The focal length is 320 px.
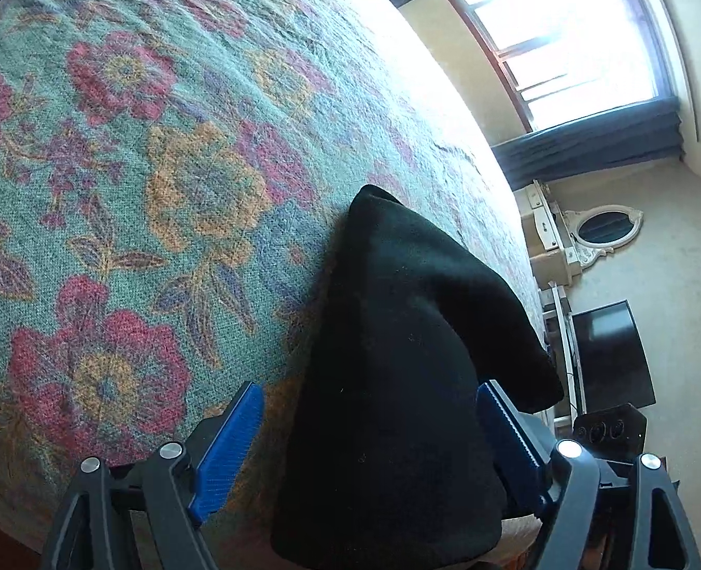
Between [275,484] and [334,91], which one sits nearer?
[275,484]

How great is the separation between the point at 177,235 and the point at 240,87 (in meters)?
0.123

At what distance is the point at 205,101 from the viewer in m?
0.150

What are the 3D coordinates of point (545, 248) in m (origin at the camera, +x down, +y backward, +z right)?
(-0.326, -2.277, 1.616)

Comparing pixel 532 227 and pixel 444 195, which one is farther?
pixel 532 227

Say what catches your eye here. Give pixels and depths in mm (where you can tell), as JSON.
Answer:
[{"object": "black pants", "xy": [400, 369]}, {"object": "oval mirror", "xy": [605, 228]}, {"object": "dark screen", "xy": [613, 353], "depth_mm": 1548}, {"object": "dark curtain", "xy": [592, 140], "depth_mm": 2291}, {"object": "bright window", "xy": [566, 31]}, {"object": "floral bedspread", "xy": [120, 171]}]

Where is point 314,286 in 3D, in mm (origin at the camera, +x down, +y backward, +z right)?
(1, -186, -21)

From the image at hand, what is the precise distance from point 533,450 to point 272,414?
11.7 centimetres

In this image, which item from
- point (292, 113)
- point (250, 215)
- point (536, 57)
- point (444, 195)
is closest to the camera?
point (250, 215)

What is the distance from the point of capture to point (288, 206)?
186 millimetres

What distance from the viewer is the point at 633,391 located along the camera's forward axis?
1.271 m

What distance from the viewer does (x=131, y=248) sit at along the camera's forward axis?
0.106 meters

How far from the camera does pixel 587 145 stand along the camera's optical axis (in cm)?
235.3

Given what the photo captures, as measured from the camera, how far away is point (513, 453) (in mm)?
76

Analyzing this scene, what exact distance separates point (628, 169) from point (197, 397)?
410.4 centimetres

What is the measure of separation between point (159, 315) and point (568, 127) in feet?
11.542

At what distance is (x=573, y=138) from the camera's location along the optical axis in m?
2.364

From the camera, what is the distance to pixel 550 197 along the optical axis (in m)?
2.780
